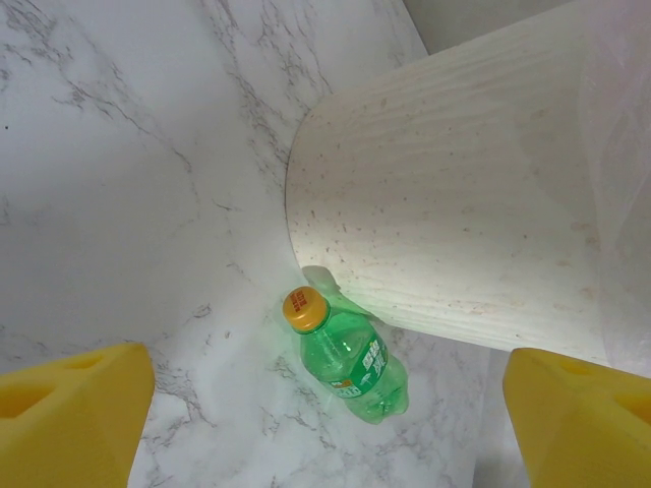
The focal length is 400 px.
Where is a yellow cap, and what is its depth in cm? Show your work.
Position in the image: (303, 307)
Opposite edges: (289, 294), (319, 324)
Size in pixels = sqrt((319 - 289)**2 + (324 - 294)**2) = 42 px
Real size ~ 3.0 cm
Depth = focal length * real size / size in pixels = 400 * 3.0 / 42 = 28.6 cm
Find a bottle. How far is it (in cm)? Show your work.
Position in the image: (344, 353)
Opposite edges: (314, 376), (375, 331)
Size in pixels = sqrt((375 - 314)**2 + (376 - 331)**2) = 76 px
Real size ~ 5.8 cm
Depth = focal length * real size / size in pixels = 400 * 5.8 / 76 = 30.5 cm
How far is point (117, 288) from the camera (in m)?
0.216
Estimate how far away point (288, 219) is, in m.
0.318
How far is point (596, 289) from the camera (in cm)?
19.0
